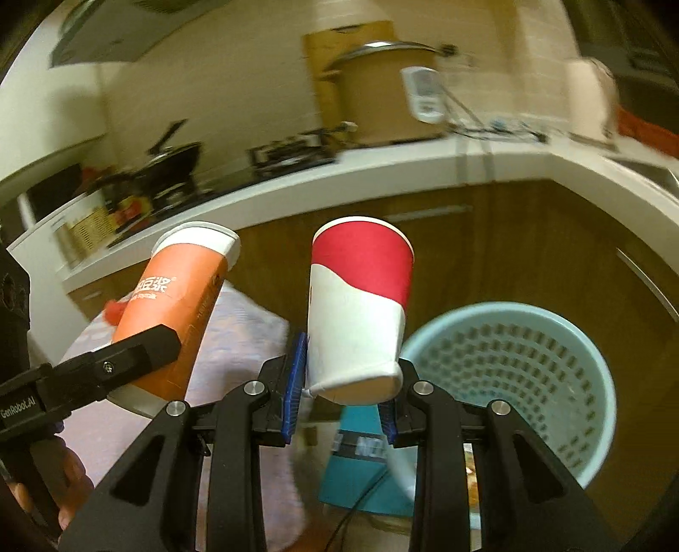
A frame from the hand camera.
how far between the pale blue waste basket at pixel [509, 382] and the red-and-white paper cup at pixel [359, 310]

39.3 cm

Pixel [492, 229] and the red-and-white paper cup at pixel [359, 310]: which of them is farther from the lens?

Pixel [492, 229]

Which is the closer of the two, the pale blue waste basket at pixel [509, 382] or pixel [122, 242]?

The pale blue waste basket at pixel [509, 382]

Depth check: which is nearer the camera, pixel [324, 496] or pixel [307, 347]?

Pixel [307, 347]

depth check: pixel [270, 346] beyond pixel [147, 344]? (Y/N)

Y

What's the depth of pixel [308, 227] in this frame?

42.5 cm

